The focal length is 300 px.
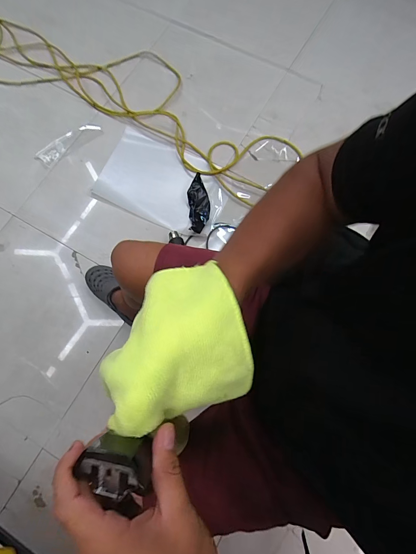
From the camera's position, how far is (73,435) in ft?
2.771

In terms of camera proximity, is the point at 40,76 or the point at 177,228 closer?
the point at 177,228

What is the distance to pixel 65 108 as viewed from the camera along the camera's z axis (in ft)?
4.205

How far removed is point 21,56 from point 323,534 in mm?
1908

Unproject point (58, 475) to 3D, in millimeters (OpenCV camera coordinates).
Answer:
(-94, 125, 169)

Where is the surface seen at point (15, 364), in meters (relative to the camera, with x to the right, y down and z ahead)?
(-0.636, 0.289, 0.901)

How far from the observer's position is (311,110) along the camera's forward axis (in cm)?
138.2

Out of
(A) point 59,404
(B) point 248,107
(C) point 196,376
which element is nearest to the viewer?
(C) point 196,376

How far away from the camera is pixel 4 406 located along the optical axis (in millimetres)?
854

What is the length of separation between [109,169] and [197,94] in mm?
628

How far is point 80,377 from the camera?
35.97 inches

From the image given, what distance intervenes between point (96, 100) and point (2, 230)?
2.245ft

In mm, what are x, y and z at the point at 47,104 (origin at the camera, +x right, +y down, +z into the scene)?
(-702, -739, 1281)

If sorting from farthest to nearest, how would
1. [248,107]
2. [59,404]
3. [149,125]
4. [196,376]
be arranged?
[248,107] > [149,125] > [59,404] > [196,376]

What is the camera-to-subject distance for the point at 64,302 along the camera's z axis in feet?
3.273

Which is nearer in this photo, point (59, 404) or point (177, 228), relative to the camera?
point (59, 404)

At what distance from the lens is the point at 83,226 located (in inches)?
42.17

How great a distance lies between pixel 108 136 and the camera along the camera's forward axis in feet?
3.946

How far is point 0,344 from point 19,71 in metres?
1.199

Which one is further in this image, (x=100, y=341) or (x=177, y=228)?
(x=177, y=228)

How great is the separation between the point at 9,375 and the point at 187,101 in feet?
4.651

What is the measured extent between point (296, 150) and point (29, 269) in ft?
3.627

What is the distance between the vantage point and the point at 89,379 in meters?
0.910
